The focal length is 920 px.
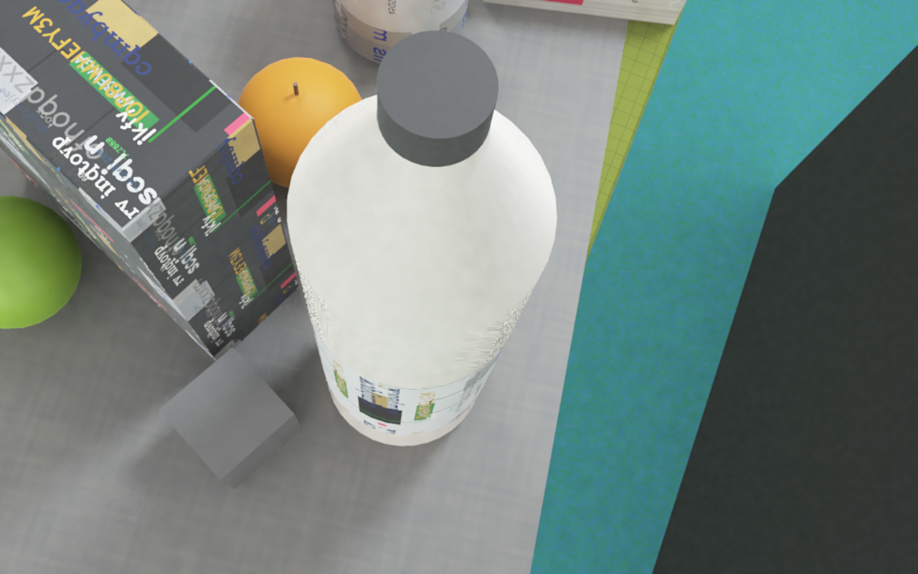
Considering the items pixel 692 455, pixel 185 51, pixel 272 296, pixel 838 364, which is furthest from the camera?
pixel 692 455

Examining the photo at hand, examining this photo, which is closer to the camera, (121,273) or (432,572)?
(432,572)

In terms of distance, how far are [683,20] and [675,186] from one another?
30.9 centimetres

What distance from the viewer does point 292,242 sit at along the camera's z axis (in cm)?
29.1

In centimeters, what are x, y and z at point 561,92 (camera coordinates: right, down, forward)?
(6.5, -12.4, 58.3)

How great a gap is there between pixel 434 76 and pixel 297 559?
13.11 inches

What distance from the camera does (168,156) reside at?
33.0 cm

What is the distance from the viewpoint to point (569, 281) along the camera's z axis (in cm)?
54.4

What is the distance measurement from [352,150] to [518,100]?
13.26 inches

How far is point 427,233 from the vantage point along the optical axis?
0.26m

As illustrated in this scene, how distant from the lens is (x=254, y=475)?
49.5cm

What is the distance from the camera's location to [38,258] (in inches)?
18.26

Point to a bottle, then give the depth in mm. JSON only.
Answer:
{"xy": [419, 239], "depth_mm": 257}

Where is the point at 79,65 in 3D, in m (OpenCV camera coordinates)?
(-0.140, -0.081, 0.338)

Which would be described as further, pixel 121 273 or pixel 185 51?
pixel 185 51

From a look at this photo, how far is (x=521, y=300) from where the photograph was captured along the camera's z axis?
0.963ft

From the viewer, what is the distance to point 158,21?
0.57 meters

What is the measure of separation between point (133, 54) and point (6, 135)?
9.1cm
